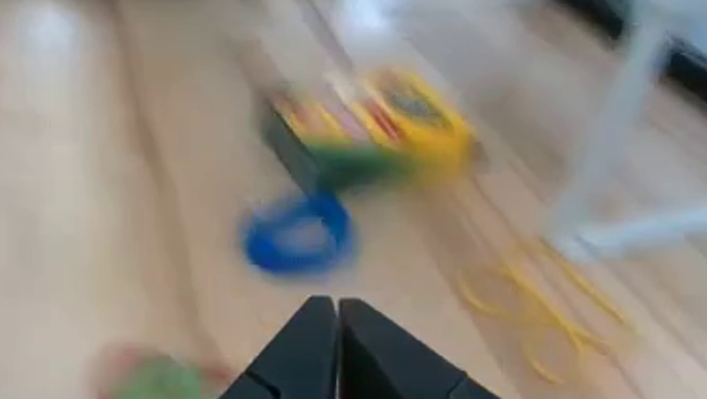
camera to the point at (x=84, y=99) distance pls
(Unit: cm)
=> 35.8 centimetres
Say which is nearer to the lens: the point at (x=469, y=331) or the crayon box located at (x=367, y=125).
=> The point at (x=469, y=331)
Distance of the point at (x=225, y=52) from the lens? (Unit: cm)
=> 42.8 centimetres
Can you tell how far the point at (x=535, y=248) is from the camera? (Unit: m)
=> 0.315 metres
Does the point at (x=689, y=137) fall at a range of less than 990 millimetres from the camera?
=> Yes
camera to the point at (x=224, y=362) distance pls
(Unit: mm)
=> 235 millimetres
